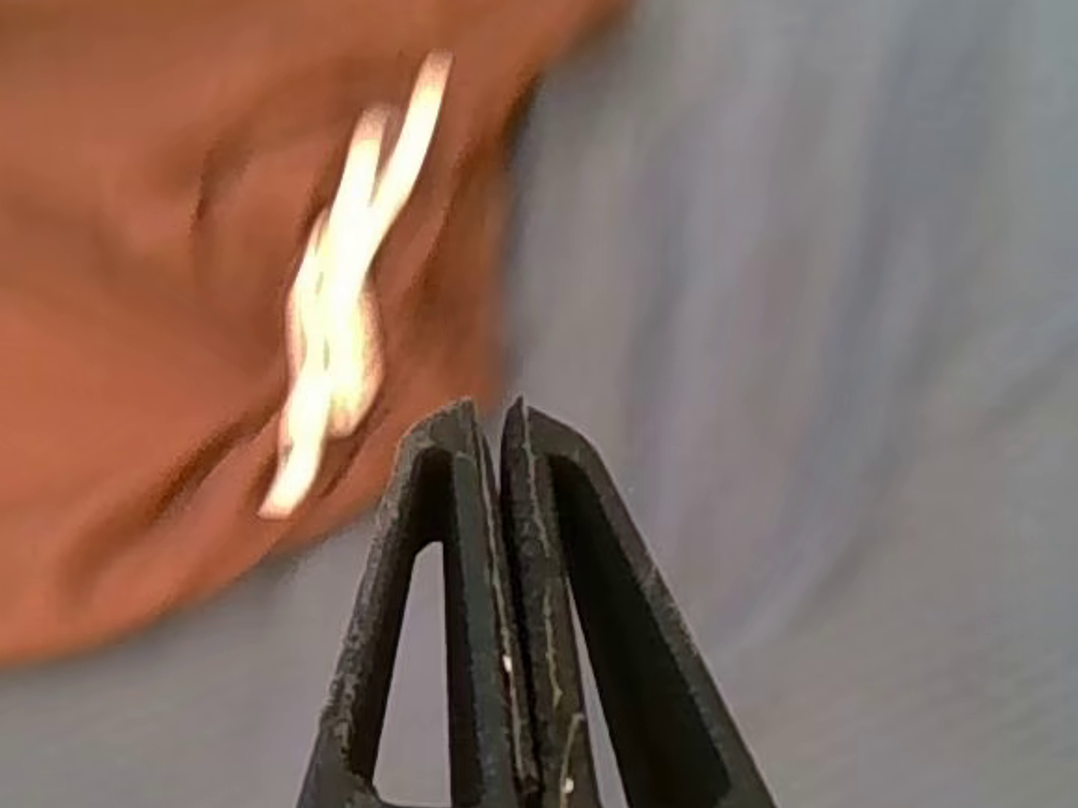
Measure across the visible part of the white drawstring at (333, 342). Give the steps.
Physical span: about 14.9 cm
Edge pixels: (297, 508), (385, 108)
Apparent span = sqrt((385 - 297)^2 + (508 - 108)^2) = 410 px
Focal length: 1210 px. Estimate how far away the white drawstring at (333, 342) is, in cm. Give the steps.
Distance = focal length * physical span / apparent span = 1210 * 14.9 / 410 = 44.0 cm
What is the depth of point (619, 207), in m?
0.437
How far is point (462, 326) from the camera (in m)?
0.417
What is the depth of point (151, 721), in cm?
41.4
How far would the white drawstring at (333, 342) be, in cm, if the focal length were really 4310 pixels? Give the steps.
Distance = focal length * physical span / apparent span = 4310 * 14.9 / 410 = 156.6 cm
